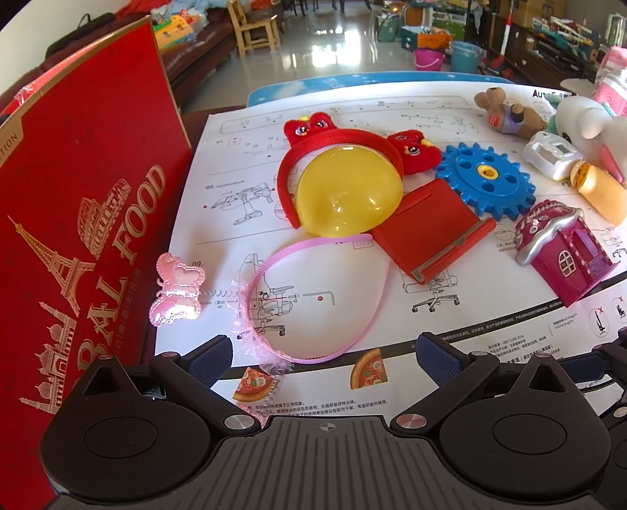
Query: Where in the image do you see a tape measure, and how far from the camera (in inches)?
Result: Can't see any tape measure.
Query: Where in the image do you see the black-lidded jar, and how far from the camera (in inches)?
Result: Not in view.
